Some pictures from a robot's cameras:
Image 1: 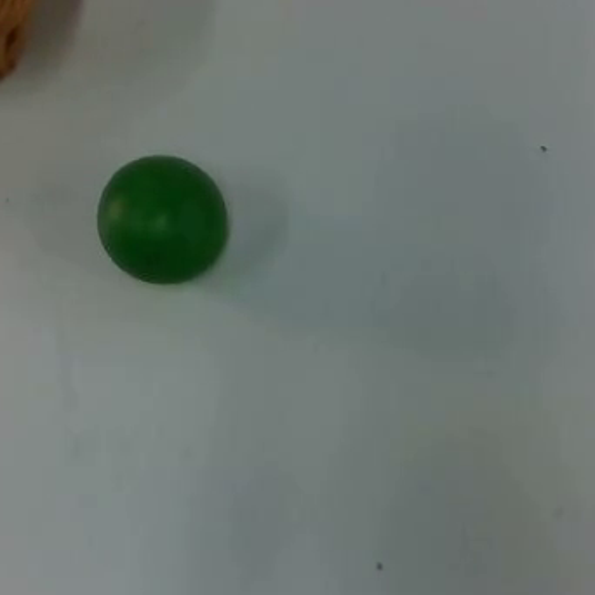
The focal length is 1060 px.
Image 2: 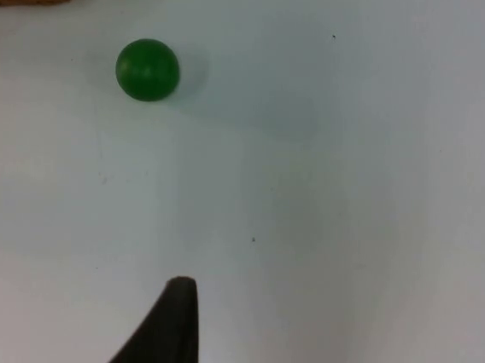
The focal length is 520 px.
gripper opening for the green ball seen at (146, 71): 45 mm
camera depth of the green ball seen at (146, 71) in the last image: 358 mm
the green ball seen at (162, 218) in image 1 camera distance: 357 mm
